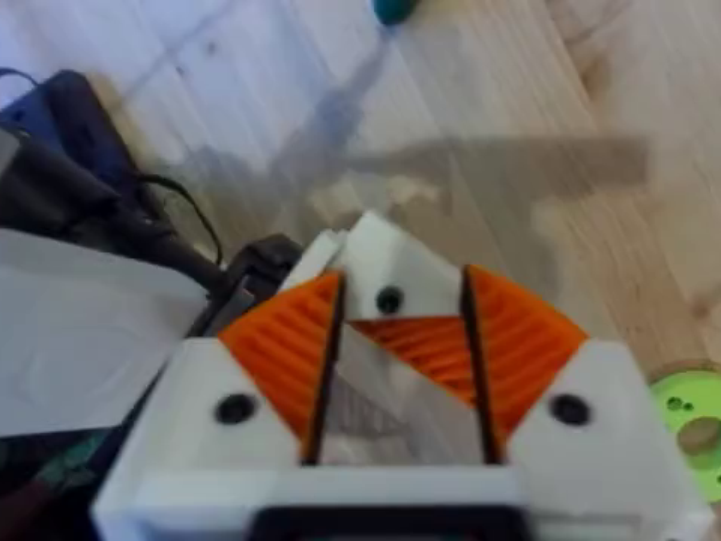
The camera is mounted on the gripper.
**Along the viewing direction, how far away is the white holder near [386, 278]?**
200 millimeters

**For this image, determine the depth of the point at [600, 262].**
355 millimeters

**Would you say the point at [621, 107] is behind the point at [356, 334], depth-wise, from the camera's view? Reply YES or NO.**
NO

